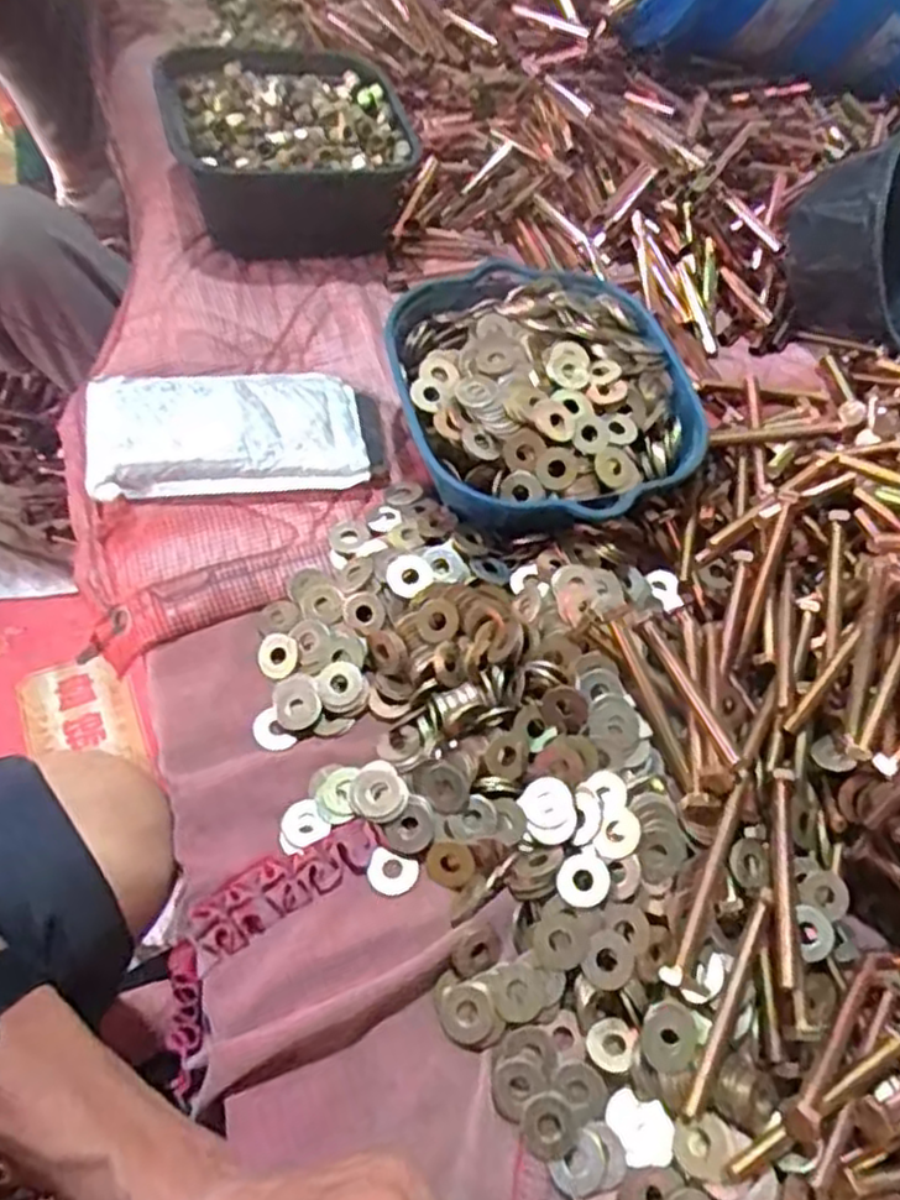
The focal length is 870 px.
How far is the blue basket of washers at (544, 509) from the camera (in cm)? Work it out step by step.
Edges: (397, 396), (697, 396)
Physical size: about 19.1 cm
Size in the image = 697 - 397 = 300 px
Depth = focal length * physical size / size in the image = 870 * 19.1 / 300 = 55.4 cm
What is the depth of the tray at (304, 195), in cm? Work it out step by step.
Edges: (168, 147), (421, 147)
Physical size: about 19.0 cm
Size in the image = 421 - 168 = 253 px
Depth = focal length * physical size / size in the image = 870 * 19.0 / 253 = 65.3 cm
